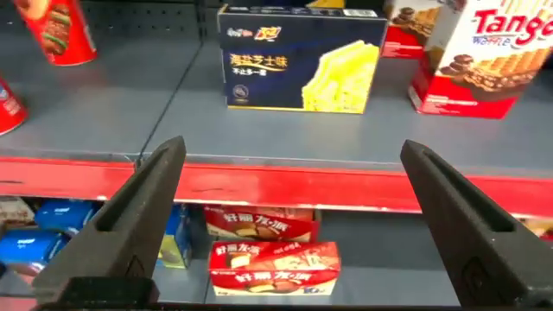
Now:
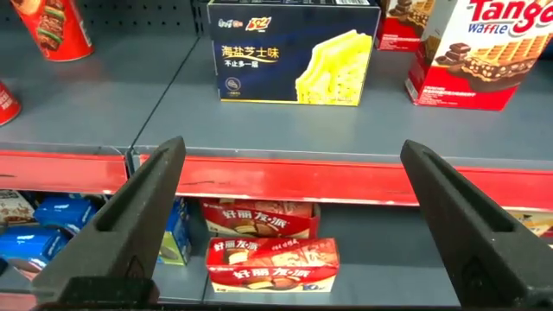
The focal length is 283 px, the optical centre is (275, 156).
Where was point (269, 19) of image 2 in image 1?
[278, 29]
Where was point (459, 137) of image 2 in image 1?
[462, 146]
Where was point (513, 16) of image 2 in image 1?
[516, 30]
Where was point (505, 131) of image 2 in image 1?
[507, 140]
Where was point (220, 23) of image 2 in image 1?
[230, 32]
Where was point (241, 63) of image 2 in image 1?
[249, 71]
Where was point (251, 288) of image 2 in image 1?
[253, 292]
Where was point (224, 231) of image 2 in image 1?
[225, 234]
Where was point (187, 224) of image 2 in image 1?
[189, 227]
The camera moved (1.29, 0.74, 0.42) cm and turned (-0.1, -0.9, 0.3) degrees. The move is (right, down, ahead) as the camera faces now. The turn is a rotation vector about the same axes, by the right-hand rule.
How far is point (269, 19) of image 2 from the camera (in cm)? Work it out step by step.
In image 1: (278, 29)
Lens distortion: small
Corrected for the turn = (278, 29) rotated by (0.1, 0.9, -0.3) degrees = (282, 28)
Disparity in x = 282 − 269 = 13 px
Pixels from centre = 282 − 275 = 7 px
Depth = (focal length × move right − pixels from centre × move ahead) ÷ disparity = (283 × 1.29 − 7 × 0.42) ÷ 13 = (365.07 − 2.94) ÷ 13 = 362.13 ÷ 13 = 27.9 cm
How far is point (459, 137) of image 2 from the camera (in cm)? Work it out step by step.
In image 1: (462, 146)
Lens distortion: small
Corrected for the turn = (462, 146) rotated by (0.1, 0.9, -0.3) degrees = (468, 144)
Disparity in x = 468 − 459 = 9 px, too small to triangulate
Depth by eye ≈ 29.2 cm
